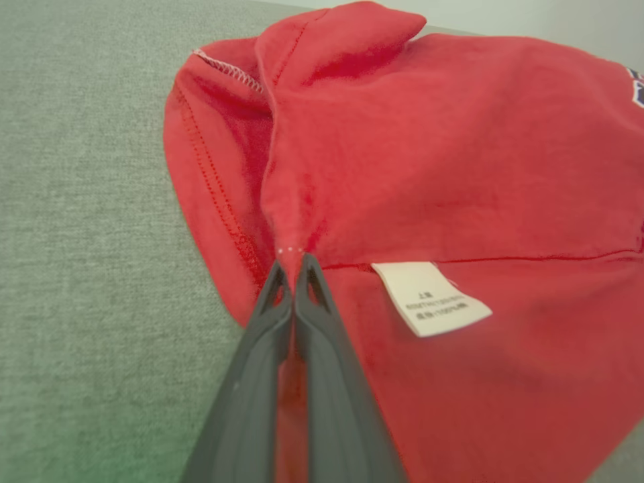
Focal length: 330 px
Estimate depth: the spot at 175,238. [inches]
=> About 4.5 inches
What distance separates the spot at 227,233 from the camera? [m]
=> About 0.118 meters
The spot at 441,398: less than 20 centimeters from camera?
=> Yep
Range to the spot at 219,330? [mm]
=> About 102 millimeters
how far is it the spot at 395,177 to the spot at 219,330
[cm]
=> About 9.2 centimeters
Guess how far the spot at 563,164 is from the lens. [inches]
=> About 6.6 inches
